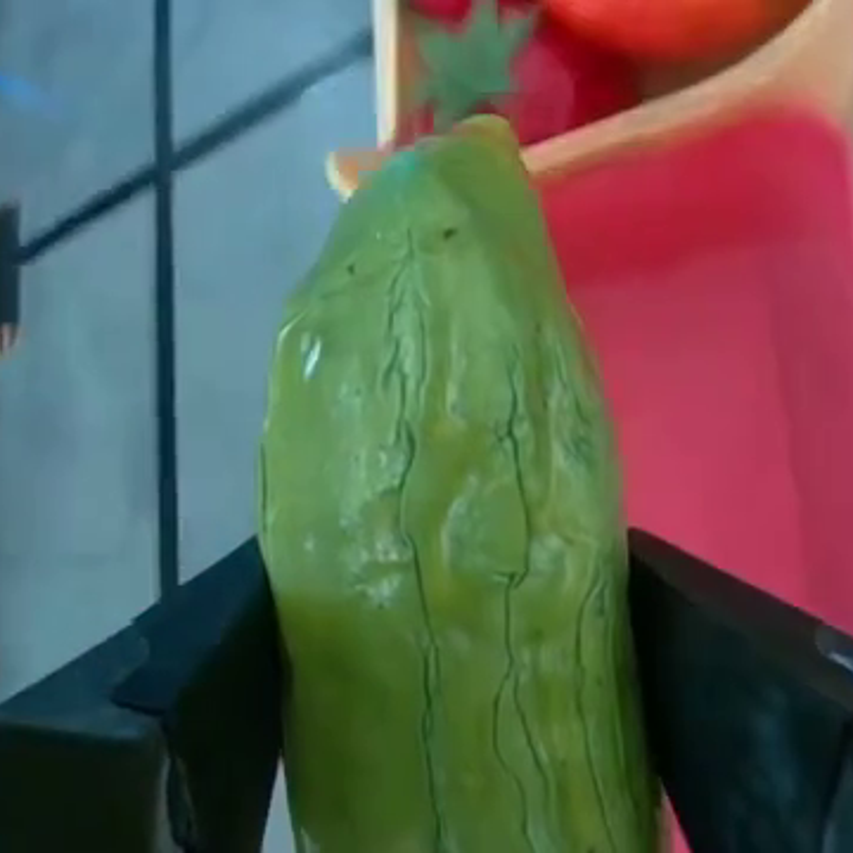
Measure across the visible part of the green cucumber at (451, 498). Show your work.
Actual span ≈ 3.8 cm
Endpoints: (259, 521), (617, 479)
Apparent span = sqrt((617 - 259)^2 + (521 - 479)^2) = 360 px
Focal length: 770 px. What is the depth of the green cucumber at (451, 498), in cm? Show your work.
Distance from the camera = focal length * actual span / apparent span = 770 * 3.8 / 360 = 8.1 cm
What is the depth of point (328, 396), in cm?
8.0
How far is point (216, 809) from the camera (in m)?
0.071
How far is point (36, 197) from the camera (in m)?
2.282
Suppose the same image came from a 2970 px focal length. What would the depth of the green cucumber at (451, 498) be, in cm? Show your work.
Distance from the camera = focal length * actual span / apparent span = 2970 * 3.8 / 360 = 31.4 cm
